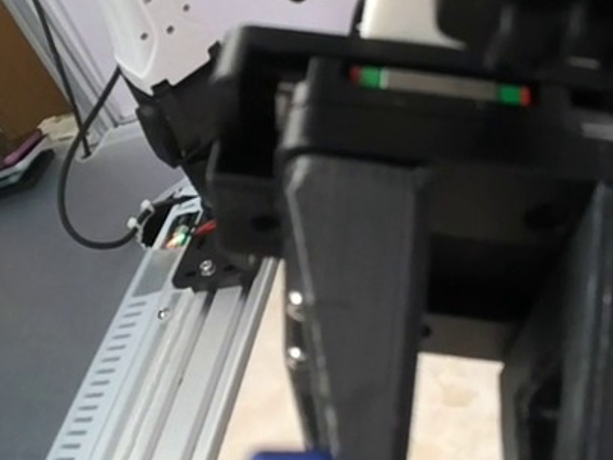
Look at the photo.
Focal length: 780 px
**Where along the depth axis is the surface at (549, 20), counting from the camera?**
82 millimetres from the camera.

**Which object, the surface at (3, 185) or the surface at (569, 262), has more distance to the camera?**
I think the surface at (3, 185).

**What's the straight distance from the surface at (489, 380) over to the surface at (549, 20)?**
I get 350 millimetres.

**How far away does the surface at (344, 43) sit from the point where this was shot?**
I'd estimate 126 millimetres.

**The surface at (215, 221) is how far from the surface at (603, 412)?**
Straight line: 78 millimetres.

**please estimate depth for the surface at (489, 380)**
409 millimetres from the camera.

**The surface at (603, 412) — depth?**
About 101 millimetres from the camera.

